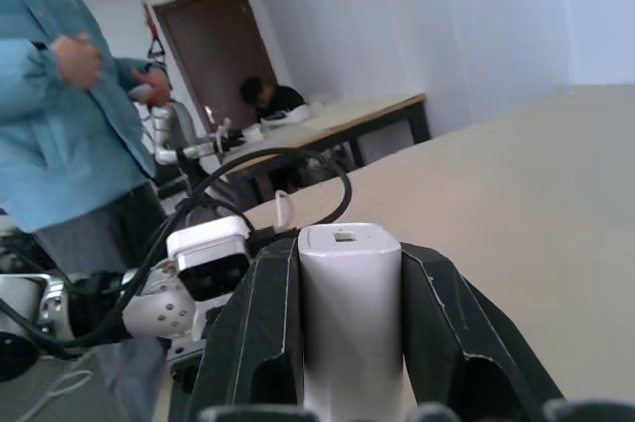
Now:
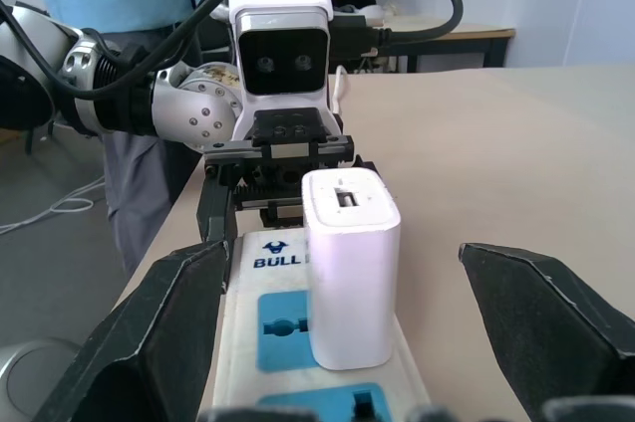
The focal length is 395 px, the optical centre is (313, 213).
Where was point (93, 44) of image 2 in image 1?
[61, 285]
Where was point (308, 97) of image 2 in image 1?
hidden
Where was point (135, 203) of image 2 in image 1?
[131, 367]
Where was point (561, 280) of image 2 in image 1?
on the gripper
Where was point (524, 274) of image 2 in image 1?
on the gripper
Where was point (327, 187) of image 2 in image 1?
moved
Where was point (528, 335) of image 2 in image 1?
on the gripper
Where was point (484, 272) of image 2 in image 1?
on the gripper
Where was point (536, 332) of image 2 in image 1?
on the gripper
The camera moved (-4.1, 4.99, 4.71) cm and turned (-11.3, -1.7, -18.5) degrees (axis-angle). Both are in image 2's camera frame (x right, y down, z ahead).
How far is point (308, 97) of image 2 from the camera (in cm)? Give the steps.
Same point in image 1: hidden, so can't triangulate
Depth ≈ 20.3 cm
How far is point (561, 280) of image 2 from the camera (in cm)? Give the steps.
Same point in image 1: it moves with the camera, so can't triangulate
Depth ≈ 7.1 cm
